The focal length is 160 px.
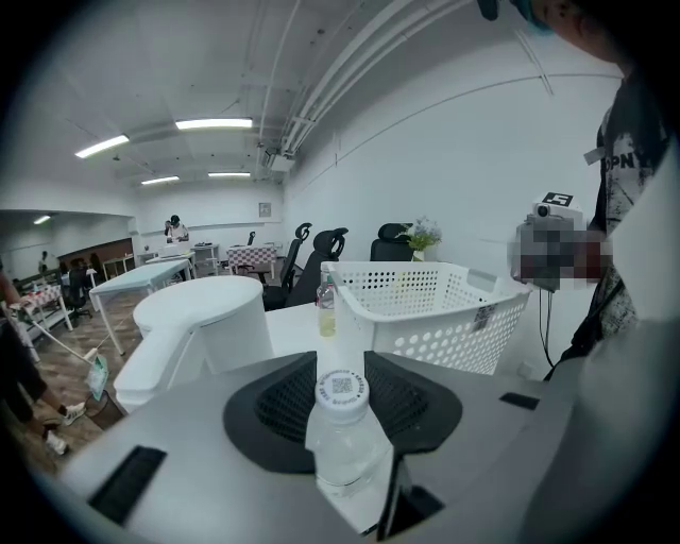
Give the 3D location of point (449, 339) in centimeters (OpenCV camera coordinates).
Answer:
(12.7, 7.6, 15.8)

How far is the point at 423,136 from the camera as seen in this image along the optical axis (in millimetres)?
1013

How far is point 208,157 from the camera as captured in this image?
3.32 metres

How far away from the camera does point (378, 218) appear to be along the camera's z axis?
5.431 feet

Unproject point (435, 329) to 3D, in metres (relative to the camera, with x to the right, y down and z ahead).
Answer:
(0.096, 0.057, 0.145)

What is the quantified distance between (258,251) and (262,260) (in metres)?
0.23

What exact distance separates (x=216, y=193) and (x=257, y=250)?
3.54m

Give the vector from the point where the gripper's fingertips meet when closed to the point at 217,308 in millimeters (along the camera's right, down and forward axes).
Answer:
(-108, -25, 1)

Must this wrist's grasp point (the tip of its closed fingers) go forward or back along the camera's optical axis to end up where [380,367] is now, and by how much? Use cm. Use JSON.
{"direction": "back", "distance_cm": 2.7}

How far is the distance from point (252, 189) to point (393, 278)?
6351 mm

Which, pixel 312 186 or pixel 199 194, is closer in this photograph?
pixel 312 186

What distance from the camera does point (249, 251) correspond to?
3199mm

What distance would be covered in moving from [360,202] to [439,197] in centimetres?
101.4

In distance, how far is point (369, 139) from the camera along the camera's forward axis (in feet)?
5.08

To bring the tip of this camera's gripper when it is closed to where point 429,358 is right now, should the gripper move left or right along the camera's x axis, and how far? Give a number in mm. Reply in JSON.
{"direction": "right", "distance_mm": 98}

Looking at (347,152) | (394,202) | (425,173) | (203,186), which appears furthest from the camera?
(203,186)

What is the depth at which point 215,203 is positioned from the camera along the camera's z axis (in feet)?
14.76

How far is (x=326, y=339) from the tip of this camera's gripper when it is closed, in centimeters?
35.3

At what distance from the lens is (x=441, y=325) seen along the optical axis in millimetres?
145

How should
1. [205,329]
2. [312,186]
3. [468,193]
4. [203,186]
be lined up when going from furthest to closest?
[203,186] → [312,186] → [468,193] → [205,329]

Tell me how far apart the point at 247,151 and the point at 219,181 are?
5.777 feet

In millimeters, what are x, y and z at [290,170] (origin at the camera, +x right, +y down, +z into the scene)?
(-1536, -3209, 4386)

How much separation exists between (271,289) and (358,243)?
118.4cm

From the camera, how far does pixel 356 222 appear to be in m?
2.01

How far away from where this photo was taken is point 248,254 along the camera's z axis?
3.20 m

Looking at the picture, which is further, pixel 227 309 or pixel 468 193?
pixel 468 193

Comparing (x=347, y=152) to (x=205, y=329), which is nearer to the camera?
(x=205, y=329)
